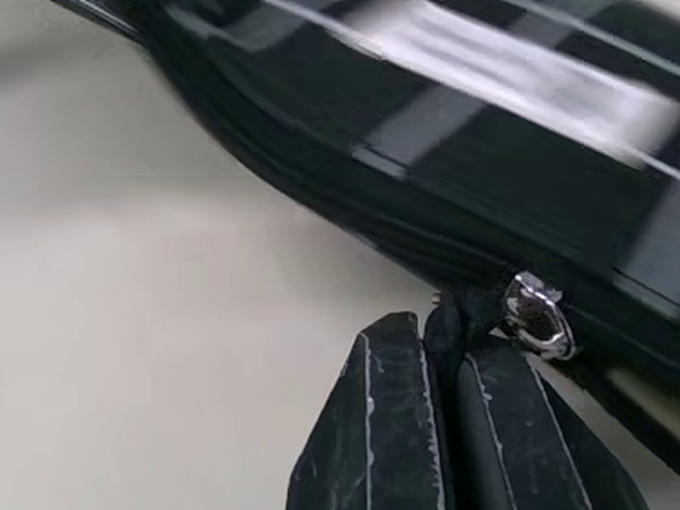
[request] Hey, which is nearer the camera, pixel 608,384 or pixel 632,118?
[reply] pixel 608,384
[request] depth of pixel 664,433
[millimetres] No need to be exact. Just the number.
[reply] 88
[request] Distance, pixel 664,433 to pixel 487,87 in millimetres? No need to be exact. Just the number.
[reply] 62
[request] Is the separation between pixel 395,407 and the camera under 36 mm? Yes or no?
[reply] No
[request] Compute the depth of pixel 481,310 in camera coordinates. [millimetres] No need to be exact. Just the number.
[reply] 89
